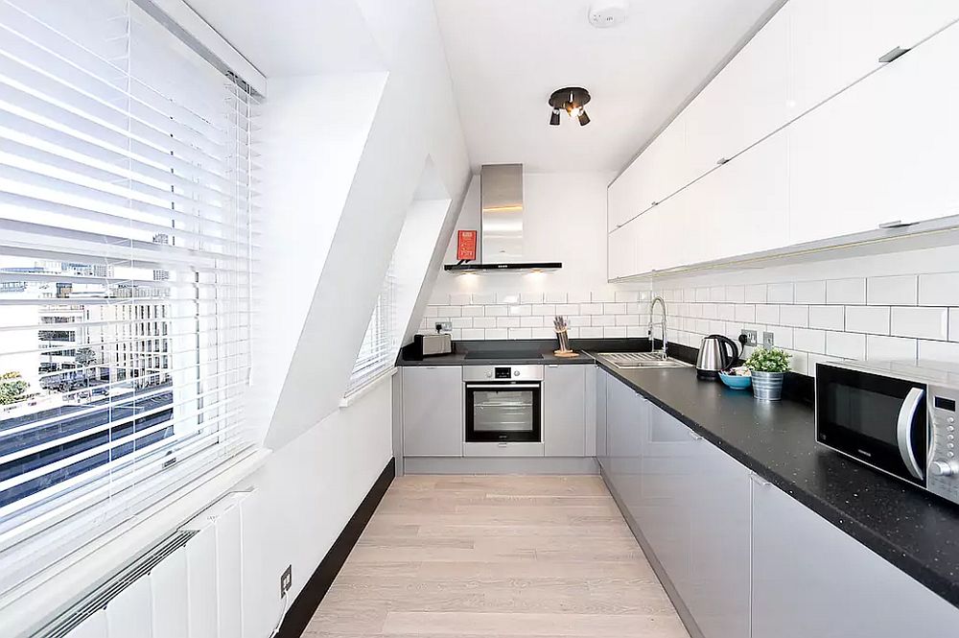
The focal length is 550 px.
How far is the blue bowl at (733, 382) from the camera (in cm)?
260.4
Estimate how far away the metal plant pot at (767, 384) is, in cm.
234.4
